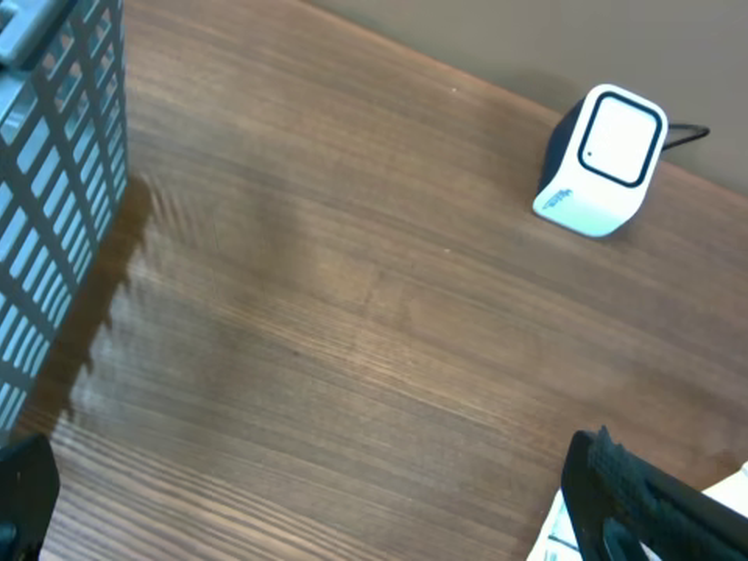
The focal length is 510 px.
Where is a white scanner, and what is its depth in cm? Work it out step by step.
Pixel: (608, 139)
Edges: (574, 229), (625, 90)
Span in the image = √((625 - 574)² + (229 - 90)²) = 148 px
Actual span ≈ 14.1 cm
Depth = focal length · actual span / span in the image = 510 · 14.1 / 148 = 48.6 cm
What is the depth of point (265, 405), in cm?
41.4
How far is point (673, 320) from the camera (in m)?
0.52
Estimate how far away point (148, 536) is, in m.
0.37
